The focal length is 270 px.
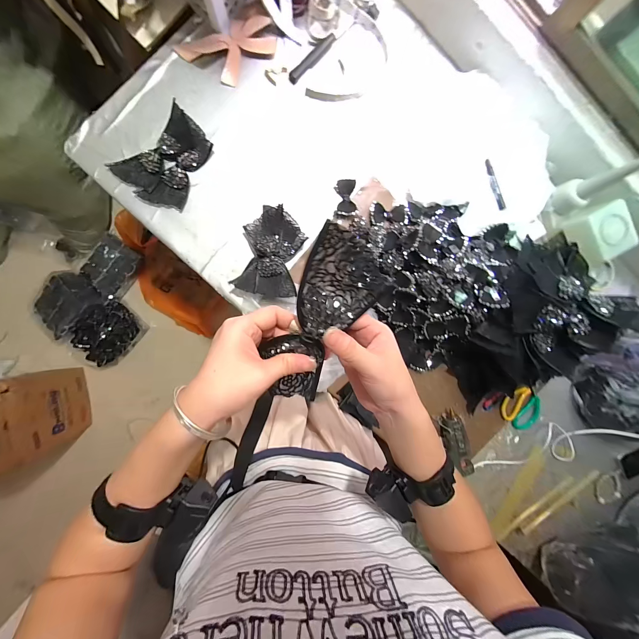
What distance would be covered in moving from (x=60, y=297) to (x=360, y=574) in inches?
57.31

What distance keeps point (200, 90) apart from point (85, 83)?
74.3cm

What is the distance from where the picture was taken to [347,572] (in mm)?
226

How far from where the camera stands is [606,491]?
2.478 feet

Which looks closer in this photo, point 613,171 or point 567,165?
point 613,171

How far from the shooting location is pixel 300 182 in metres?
0.65

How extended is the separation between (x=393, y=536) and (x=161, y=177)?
2.503ft

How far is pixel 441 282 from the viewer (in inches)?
21.61

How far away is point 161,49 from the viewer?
59.2 cm

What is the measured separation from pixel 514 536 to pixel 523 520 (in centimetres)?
5.4

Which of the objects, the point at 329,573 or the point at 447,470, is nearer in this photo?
the point at 329,573

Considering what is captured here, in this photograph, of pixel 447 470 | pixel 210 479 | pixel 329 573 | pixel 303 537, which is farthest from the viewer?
pixel 210 479

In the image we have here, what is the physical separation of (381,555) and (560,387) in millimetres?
810

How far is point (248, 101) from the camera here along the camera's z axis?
0.62m

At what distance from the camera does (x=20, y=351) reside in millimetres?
1243

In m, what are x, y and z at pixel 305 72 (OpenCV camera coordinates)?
(-0.033, -0.570, 0.622)

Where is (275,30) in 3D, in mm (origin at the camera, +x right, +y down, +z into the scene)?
(-99, -646, 603)

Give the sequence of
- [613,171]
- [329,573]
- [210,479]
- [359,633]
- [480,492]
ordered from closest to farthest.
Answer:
[359,633], [329,573], [210,479], [613,171], [480,492]

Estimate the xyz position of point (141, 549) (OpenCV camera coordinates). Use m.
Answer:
(-0.190, 0.245, 0.287)

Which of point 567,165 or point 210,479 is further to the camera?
point 567,165

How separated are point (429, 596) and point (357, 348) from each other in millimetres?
208

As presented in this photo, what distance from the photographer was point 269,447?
0.44 metres

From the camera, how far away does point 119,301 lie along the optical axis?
3.978 ft
